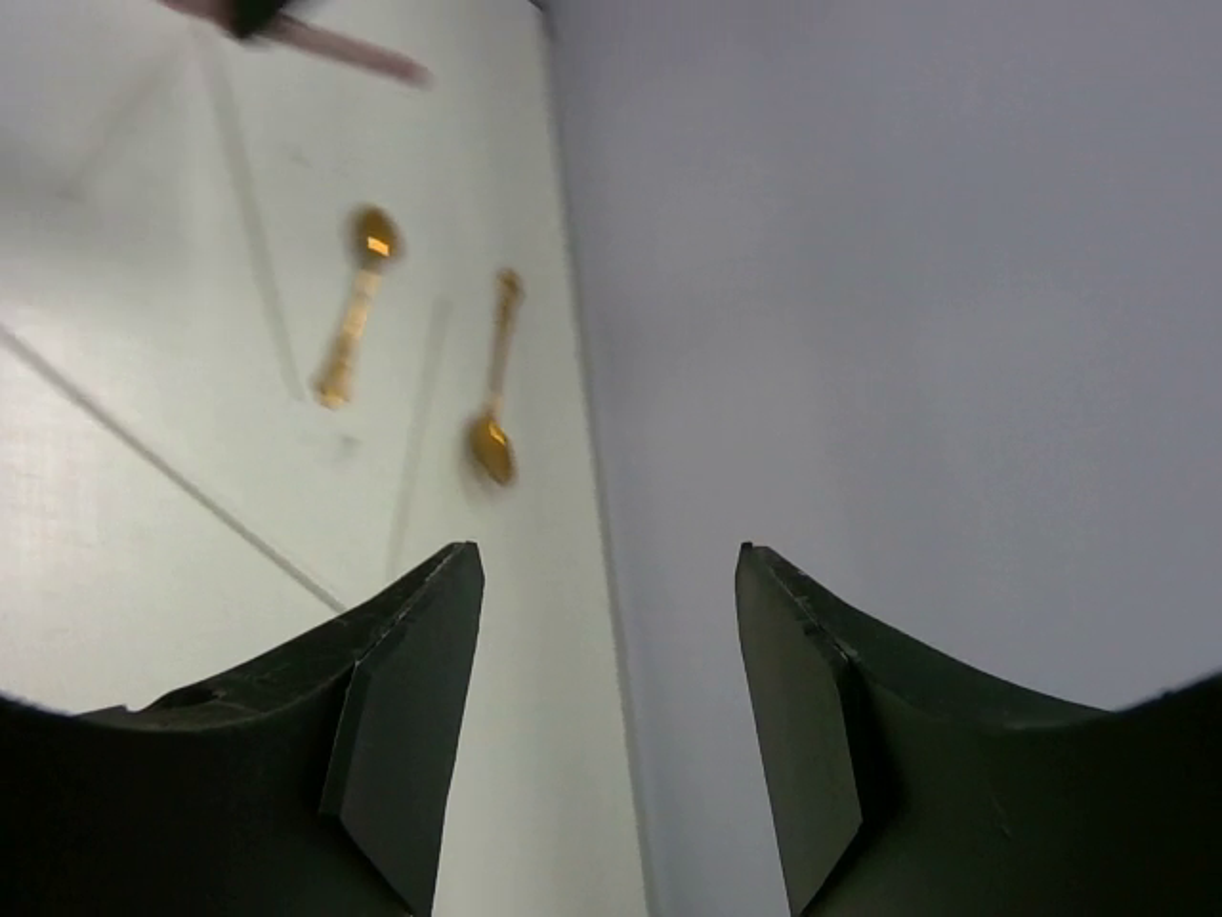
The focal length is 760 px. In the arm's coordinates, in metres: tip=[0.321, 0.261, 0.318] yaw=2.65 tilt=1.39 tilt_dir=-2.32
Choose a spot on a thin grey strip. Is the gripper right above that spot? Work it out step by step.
Thin grey strip: pixel (41, 363)
Going straight down, the gripper lands at: (21, 673)
Error right in the picture ≈ -0.030 m (as if seen from straight overhead; perspective puts the point's pixel right of the landing spot)
Error up in the picture ≈ 0.138 m
Picture right, in the arm's axes = (cos(yaw), sin(yaw)) = (cos(2.65), sin(2.65)) = (-0.882, 0.472)
Picture up, in the arm's axes = (-sin(yaw), cos(yaw)) = (-0.472, -0.882)
Move = error right × picture right + error up × picture up = -0.030 × (-0.882, 0.472) + 0.138 × (-0.472, -0.882) = (-0.039, -0.136) m
Target = tip + move = (0.321, 0.261) + (-0.039, -0.136) = (0.282, 0.125) m
Distance to move = √((-0.039)² + (-0.136)²) = 0.141 m
Lined up (within 0.02 m)? 0.141 ≥ 0.02, so no
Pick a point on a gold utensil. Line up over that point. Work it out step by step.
Gold utensil: pixel (375, 234)
Going straight down, the gripper lands at: (21, 673)
Error right in the picture ≈ 0.126 m
Error up in the picture ≈ 0.308 m
Picture right, in the arm's axes = (cos(yaw), sin(yaw)) = (cos(2.65), sin(2.65)) = (-0.882, 0.472)
Picture up, in the arm's axes = (-sin(yaw), cos(yaw)) = (-0.472, -0.882)
Move = error right × picture right + error up × picture up = 0.126 × (-0.882, 0.472) + 0.308 × (-0.472, -0.882) = (-0.257, -0.212) m
Target = tip + move = (0.321, 0.261) + (-0.257, -0.212) = (0.064, 0.049) m
Distance to move = √((-0.257)² + (-0.212)²) = 0.333 m
Lined up to begin with (within 0.02 m)? 0.333 ≥ 0.02, so no
